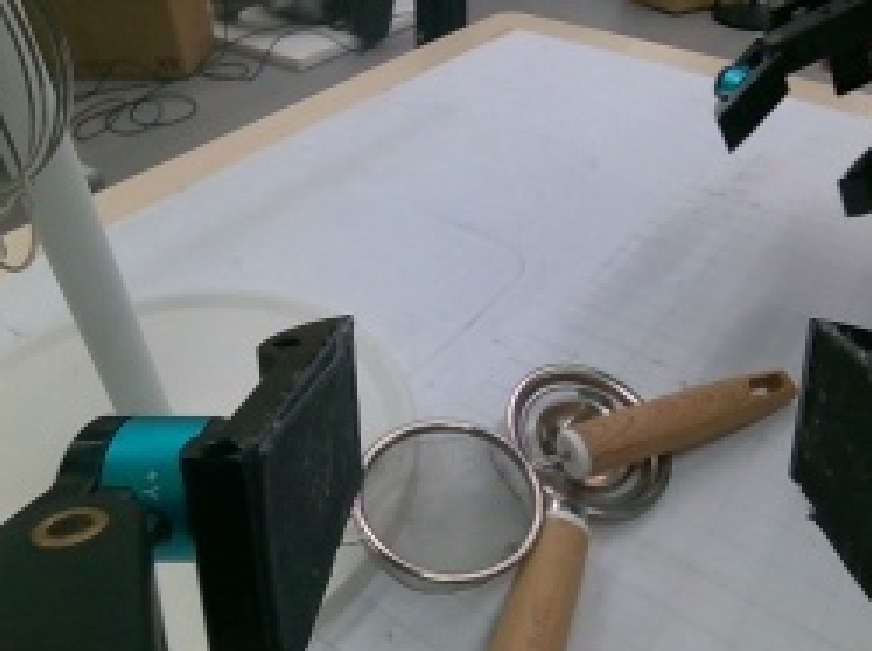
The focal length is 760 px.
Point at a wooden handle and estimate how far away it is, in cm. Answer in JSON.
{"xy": [534, 631], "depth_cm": 23.8}
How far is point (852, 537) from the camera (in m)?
0.09
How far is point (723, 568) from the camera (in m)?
0.28
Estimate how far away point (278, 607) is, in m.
0.07
